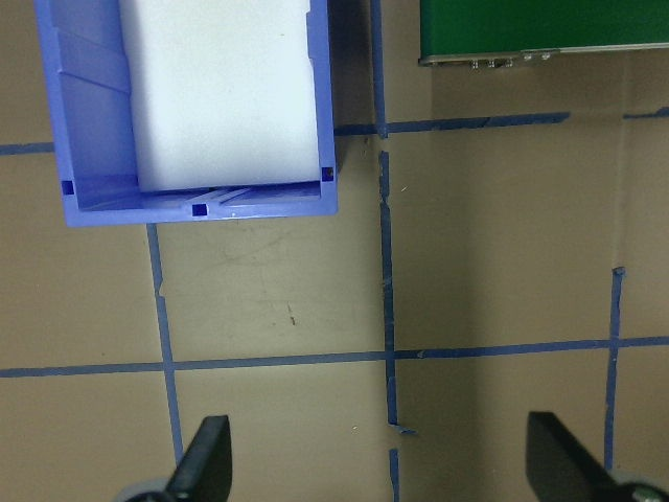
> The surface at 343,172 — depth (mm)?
486 mm
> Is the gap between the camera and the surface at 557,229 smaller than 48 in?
yes
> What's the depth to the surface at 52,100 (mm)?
344 mm
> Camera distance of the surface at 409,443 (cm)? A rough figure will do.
54 cm
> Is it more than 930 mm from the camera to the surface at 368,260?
no
